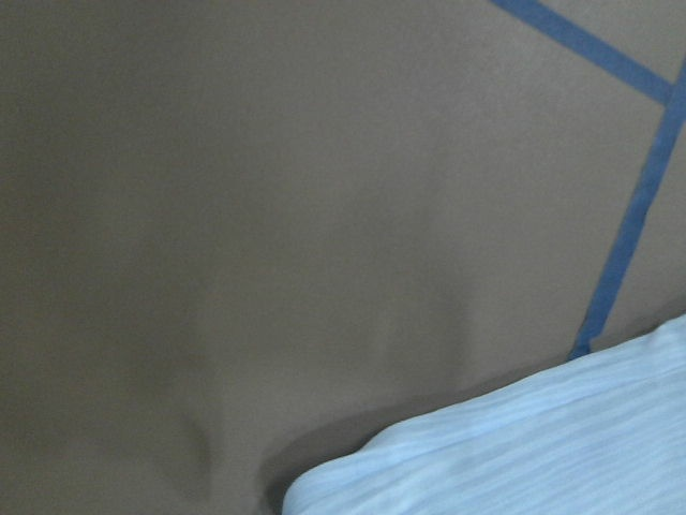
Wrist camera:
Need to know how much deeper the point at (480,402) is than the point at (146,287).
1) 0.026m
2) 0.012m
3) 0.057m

1

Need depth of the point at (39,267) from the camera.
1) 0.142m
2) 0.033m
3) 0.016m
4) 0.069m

1

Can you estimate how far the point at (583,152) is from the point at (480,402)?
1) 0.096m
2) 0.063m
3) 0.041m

1

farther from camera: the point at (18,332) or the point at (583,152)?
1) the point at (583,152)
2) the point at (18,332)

1

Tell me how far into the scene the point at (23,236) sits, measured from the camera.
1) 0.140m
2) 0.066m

1

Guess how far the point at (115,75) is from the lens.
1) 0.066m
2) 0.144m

2

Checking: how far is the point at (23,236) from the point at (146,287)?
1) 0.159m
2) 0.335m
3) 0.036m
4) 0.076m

3

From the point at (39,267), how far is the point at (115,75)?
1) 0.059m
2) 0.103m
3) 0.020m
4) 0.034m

1

